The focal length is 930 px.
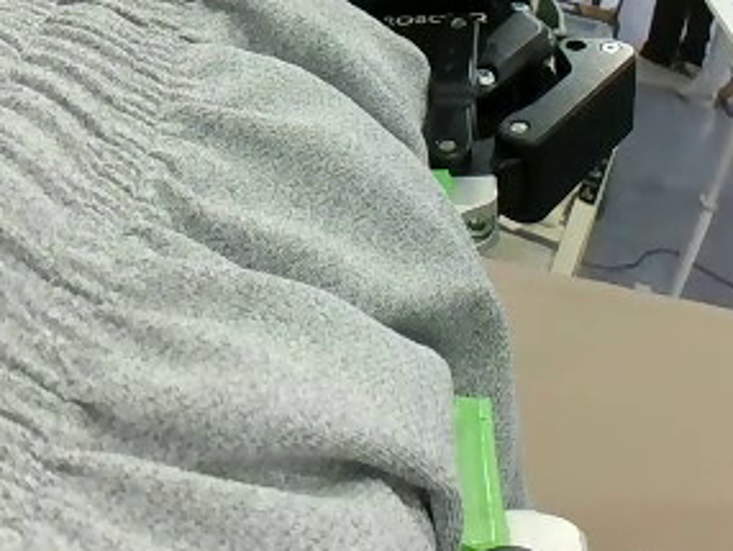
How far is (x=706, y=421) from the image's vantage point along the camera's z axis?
72.2cm

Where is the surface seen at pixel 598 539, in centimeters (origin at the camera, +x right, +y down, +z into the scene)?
(15.4, 18.0, 60.0)

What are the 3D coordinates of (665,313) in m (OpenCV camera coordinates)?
(0.280, 0.039, 0.846)

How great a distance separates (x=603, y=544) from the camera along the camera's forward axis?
1.963 feet

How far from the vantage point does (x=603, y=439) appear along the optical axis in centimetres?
68.7

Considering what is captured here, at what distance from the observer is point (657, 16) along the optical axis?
13.815ft

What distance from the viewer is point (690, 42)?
4.212m

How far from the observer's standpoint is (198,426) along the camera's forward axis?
10.1 cm

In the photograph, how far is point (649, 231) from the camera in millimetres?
2869

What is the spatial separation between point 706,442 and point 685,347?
12.8 centimetres

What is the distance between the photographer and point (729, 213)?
3081 mm

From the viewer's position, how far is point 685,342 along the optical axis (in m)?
0.815

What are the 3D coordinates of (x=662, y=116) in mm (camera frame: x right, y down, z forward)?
(1240, -660, 3728)

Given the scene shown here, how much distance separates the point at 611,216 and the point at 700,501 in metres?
2.339
